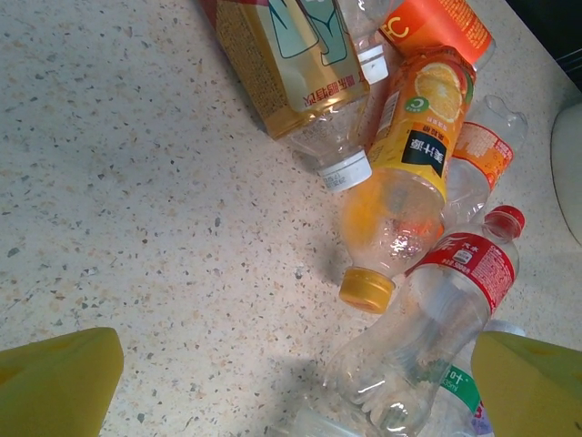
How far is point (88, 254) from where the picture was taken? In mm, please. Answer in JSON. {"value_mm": 166}
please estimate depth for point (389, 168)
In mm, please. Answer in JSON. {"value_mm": 220}
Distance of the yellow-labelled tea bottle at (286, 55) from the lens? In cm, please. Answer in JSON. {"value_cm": 17.8}
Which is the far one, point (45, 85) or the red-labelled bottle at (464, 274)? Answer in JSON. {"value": "red-labelled bottle at (464, 274)"}
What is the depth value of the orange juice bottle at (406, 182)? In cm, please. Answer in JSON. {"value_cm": 21.6}
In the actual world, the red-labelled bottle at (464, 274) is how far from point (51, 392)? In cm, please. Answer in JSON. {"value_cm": 24.2}
